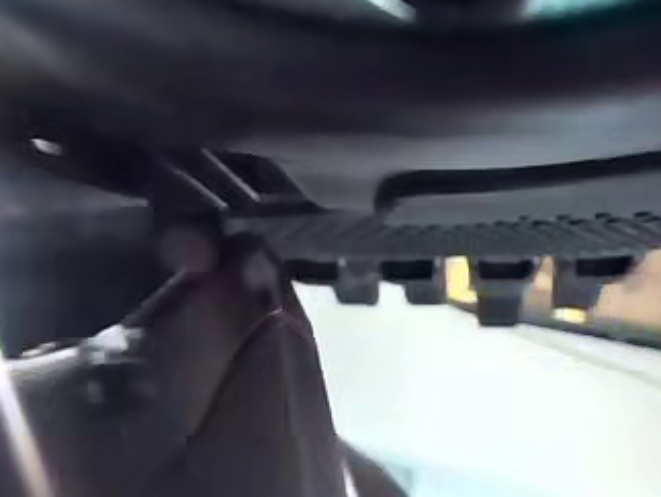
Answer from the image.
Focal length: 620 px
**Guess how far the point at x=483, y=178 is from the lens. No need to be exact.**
About 6 centimetres.

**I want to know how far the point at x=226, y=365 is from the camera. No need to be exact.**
About 6 centimetres.

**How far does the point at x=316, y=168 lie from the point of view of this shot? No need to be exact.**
About 6 centimetres.

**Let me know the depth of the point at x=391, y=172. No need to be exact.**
About 6 centimetres.

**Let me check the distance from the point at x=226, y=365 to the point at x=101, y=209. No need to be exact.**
About 2 centimetres.

